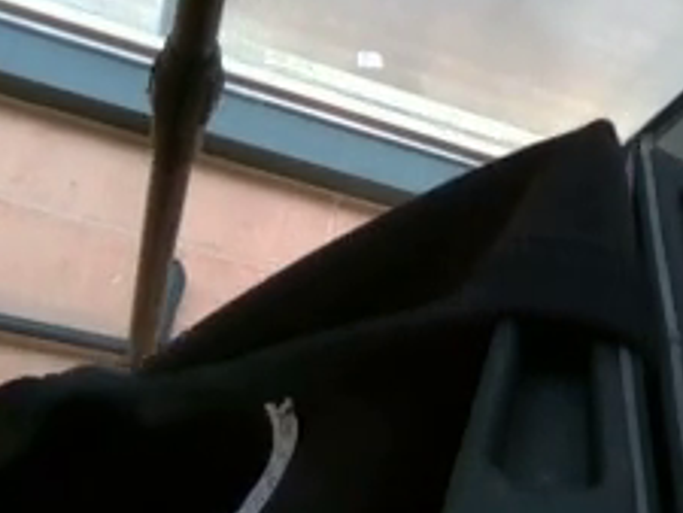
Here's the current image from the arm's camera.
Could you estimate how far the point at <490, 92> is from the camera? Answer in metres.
1.32 m.
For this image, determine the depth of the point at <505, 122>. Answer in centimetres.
139 cm.
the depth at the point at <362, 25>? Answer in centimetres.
124 cm.
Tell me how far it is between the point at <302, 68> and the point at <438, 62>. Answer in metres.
0.19 m.
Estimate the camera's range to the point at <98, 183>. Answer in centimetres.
132 cm.
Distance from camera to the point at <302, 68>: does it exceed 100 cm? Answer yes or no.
Yes.
